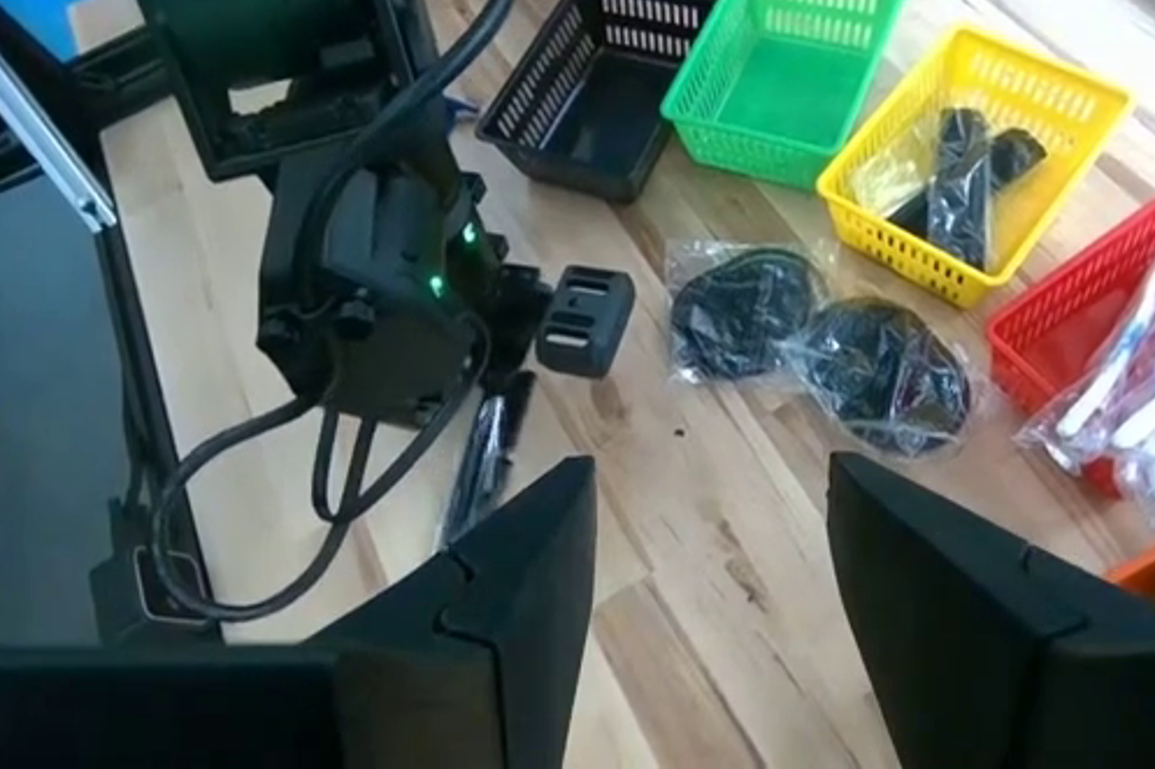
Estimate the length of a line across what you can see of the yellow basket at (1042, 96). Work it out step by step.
True span ~ 15.3 cm
Opposite edges: (890, 265), (1037, 54)
Apparent span = sqrt((1037 - 890)**2 + (265 - 54)**2) = 257 px
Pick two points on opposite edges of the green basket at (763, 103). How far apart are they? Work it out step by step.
True span ~ 12.0 cm
Opposite edges: (702, 28), (863, 96)
Apparent span = sqrt((863 - 702)**2 + (96 - 28)**2) = 175 px
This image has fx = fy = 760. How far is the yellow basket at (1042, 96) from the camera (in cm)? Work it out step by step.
Depth = focal length * true span / apparent span = 760 * 15.3 / 257 = 45.2 cm
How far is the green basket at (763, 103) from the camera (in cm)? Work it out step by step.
Depth = focal length * true span / apparent span = 760 * 12.0 / 175 = 52.1 cm
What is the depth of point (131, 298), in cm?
52.9
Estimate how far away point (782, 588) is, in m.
0.38
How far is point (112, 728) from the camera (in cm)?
3.5
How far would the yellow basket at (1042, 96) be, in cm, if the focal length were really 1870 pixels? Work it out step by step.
Depth = focal length * true span / apparent span = 1870 * 15.3 / 257 = 111.3 cm
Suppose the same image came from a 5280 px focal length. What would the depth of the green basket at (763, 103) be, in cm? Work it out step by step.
Depth = focal length * true span / apparent span = 5280 * 12.0 / 175 = 362.1 cm
